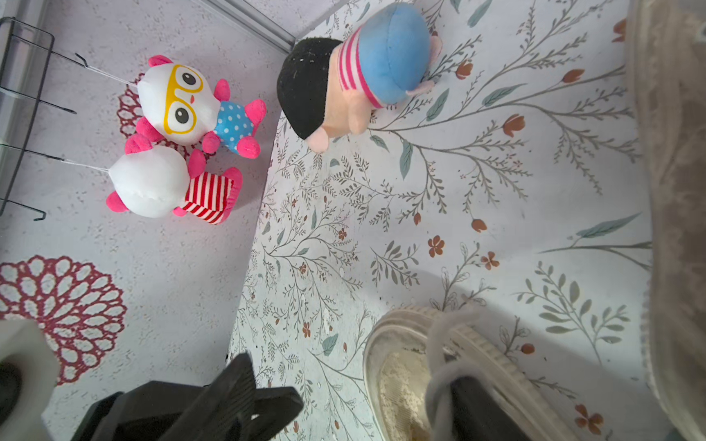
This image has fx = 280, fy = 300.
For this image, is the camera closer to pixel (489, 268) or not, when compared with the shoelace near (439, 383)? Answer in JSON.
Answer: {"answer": false}
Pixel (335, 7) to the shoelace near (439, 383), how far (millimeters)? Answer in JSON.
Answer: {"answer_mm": 552}
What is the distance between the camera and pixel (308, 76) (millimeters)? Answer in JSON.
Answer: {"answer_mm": 280}
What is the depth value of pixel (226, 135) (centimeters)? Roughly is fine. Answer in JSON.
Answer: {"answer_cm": 50}
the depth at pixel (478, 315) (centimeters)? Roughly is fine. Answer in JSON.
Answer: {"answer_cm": 20}
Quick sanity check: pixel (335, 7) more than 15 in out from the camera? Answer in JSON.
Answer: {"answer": true}
